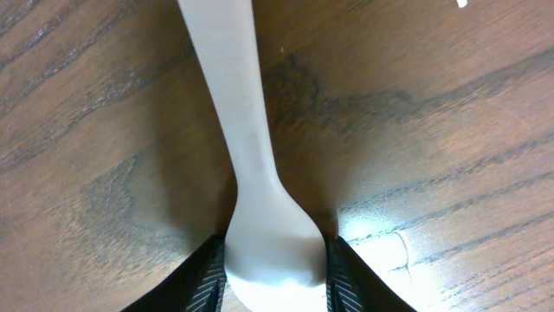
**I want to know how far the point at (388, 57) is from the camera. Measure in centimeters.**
Its depth is about 7.7cm.

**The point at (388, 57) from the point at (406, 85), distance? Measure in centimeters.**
Around 1.0cm, point to point.

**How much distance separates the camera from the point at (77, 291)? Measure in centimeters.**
Close to 10.6cm.

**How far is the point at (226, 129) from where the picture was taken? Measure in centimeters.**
Approximately 8.3cm.

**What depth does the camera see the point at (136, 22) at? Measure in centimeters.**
Roughly 7.5cm from the viewpoint.

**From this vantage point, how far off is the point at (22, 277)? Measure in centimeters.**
It's roughly 10.4cm from the lens.

